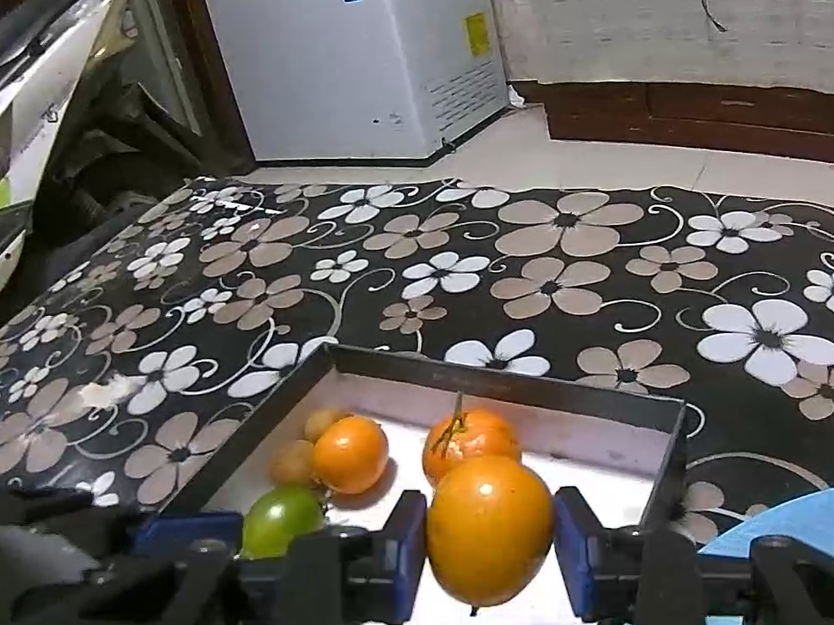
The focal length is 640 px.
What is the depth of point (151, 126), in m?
1.199
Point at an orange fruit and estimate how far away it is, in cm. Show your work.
Position in the image: (492, 512)
Endpoints: (490, 456), (490, 606)
Apparent span = 606 - 456 = 150 px
Actual span ≈ 3.3 cm
Depth = focal length * actual span / apparent span = 640 * 3.3 / 150 = 14.1 cm
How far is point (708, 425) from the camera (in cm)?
26.8
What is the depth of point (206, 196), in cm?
66.3
